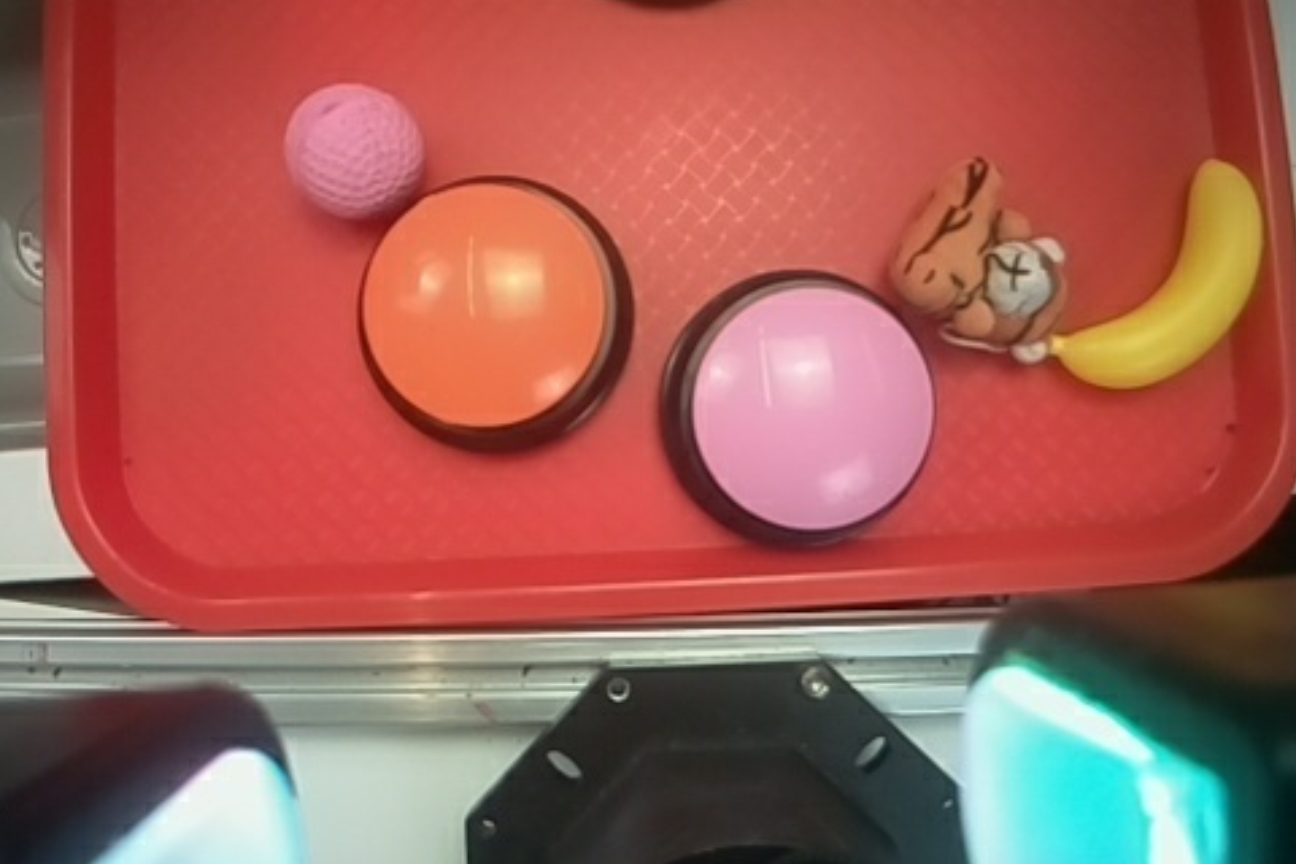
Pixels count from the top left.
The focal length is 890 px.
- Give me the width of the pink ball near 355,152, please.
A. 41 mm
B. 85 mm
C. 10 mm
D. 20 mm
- A. 41 mm
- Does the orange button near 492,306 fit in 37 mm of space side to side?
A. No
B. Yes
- A. No
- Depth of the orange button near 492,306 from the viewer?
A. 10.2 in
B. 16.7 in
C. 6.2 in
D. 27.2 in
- A. 10.2 in
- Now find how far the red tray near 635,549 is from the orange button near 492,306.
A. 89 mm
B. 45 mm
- A. 89 mm
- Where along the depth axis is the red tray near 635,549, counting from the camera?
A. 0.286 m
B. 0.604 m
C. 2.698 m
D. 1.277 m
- A. 0.286 m
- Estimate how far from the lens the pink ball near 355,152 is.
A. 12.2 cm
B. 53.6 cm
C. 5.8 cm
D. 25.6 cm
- D. 25.6 cm
